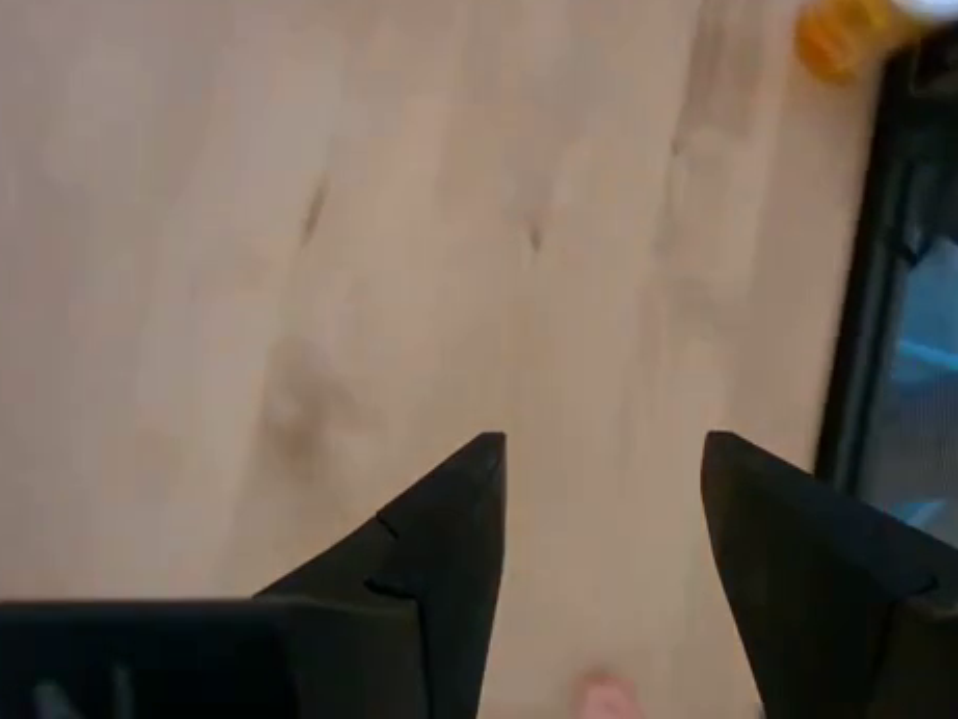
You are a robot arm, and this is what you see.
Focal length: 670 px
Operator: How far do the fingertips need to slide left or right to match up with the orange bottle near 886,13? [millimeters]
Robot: 123 mm to the right
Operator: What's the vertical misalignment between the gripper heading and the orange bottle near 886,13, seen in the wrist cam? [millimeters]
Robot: 90 mm up
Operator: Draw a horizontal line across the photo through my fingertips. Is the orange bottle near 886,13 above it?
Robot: yes
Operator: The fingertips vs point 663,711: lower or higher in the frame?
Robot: higher
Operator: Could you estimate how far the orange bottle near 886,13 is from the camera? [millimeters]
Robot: 257 mm
